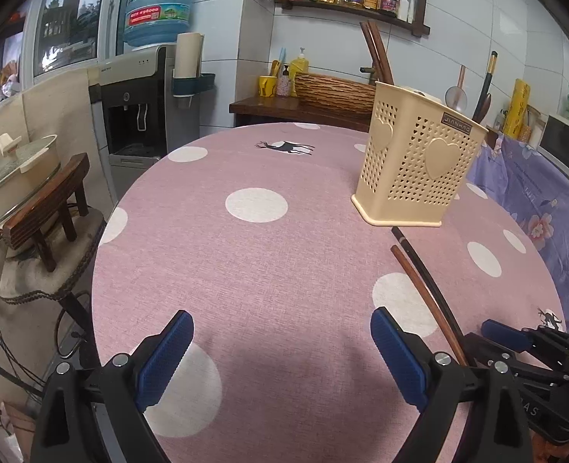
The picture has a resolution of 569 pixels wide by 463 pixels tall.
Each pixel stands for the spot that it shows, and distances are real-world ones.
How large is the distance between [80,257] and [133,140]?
612 mm

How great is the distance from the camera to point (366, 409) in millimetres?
110

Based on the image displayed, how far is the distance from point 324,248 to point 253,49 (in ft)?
3.361

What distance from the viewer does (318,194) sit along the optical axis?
0.298 meters

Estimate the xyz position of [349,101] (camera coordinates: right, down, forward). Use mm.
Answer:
(232, -469, 734)

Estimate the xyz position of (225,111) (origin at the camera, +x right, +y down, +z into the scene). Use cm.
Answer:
(-24.4, -50.2, 86.8)

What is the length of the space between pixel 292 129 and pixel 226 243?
41.9cm

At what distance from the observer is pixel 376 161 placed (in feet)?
0.773

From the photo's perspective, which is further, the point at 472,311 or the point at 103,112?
the point at 103,112

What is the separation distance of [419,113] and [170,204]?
28.0cm

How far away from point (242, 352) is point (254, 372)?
0.016 meters

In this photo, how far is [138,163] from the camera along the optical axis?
0.755 m

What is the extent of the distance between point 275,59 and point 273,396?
52.79 inches

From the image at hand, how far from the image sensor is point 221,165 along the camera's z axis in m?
0.338

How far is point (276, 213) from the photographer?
25.6 cm

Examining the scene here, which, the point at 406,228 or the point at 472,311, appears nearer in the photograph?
the point at 472,311

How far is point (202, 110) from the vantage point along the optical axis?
0.878 metres

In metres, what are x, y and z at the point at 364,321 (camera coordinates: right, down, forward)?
(0.061, 0.068, 0.163)

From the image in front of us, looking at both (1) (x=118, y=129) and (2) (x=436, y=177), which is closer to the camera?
(2) (x=436, y=177)

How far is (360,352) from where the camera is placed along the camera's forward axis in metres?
0.143

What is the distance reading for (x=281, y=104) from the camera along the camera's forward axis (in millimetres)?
830

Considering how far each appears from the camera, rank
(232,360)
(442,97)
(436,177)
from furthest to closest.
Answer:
(442,97) → (436,177) → (232,360)

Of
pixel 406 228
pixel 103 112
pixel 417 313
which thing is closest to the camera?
pixel 417 313
